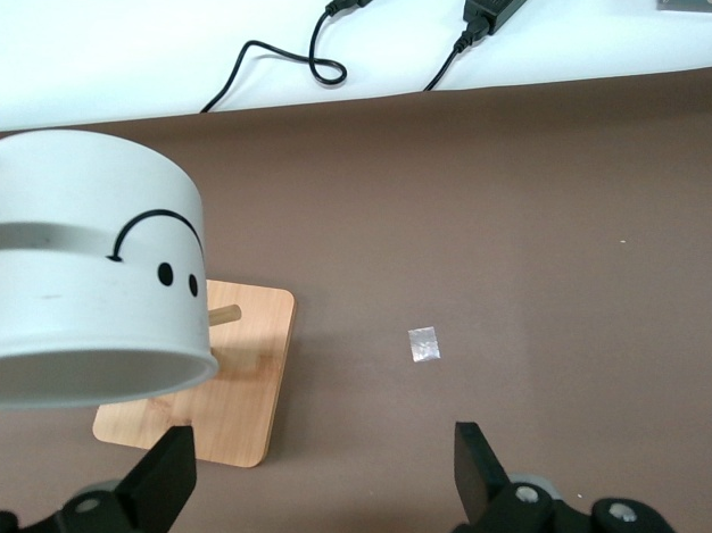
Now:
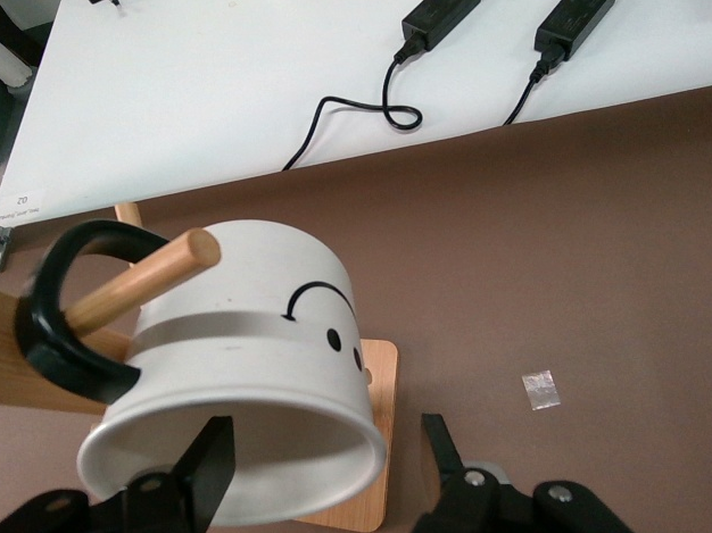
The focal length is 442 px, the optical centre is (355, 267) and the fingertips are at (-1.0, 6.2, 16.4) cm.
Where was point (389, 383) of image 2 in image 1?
[282, 330]
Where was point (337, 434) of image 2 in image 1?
[167, 369]
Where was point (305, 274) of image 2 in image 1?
[146, 200]
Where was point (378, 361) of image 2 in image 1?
[274, 309]
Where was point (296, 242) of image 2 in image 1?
[136, 162]
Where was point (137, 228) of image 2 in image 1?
out of view
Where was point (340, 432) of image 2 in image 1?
[169, 367]
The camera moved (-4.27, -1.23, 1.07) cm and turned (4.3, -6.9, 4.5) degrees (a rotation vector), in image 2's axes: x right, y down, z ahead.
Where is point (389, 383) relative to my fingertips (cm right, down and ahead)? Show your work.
In image 1: (282, 330)
Lens distortion: small
Corrected for the turn = (282, 330) rotated by (-4.3, 6.9, -4.5) degrees = (342, 367)
Disparity in x = 342 - 389 = -47 px
Pixels from centre = 342 - 355 = -13 px
Depth = (focal length * move right - pixels from centre * move ahead) / disparity = (442 * (-4.27) - (-13) * 1.07) / (-47) = (-1887.34 - (-13.91)) / (-47) = -1873.43 / (-47) = 39.9 cm
Right of the camera = (x - centre x) * depth / focal length = (389 - 355) * 39.9 / 442 = 3.1 cm
Down from the camera = (y - centre y) * depth / focal length = (383 - 267) * 39.9 / 442 = 10.5 cm
From the fingertips = (right, down, depth) - fingertips = (3.1, 10.5, 39.9) - (-1.0, 6.2, 16.4) = (4.1, 4.3, 23.5) cm
Between the fingers? no
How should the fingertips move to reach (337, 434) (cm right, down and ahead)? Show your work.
In image 1: (167, 369)
Lens distortion: small
Corrected for the turn = (167, 369) rotated by (-4.3, 6.9, -4.5) degrees = (233, 412)
Disparity in x = 233 - 337 = -104 px
Pixels from centre = 233 - 355 = -122 px
Depth = (focal length * move right - pixels from centre * move ahead) / disparity = (442 * (-4.27) - (-122) * 1.07) / (-104) = (-1887.34 - (-130.54)) / (-104) = -1756.8 / (-104) = 16.9 cm
Right of the camera = (x - centre x) * depth / focal length = (337 - 355) * 16.9 / 442 = -0.7 cm
Down from the camera = (y - centre y) * depth / focal length = (434 - 267) * 16.9 / 442 = 6.4 cm
From the fingertips = (right, down, depth) - fingertips = (-0.7, 6.4, 16.9) - (-1.0, 6.2, 16.4) = (0.3, 0.2, 0.5) cm
Between the fingers? yes
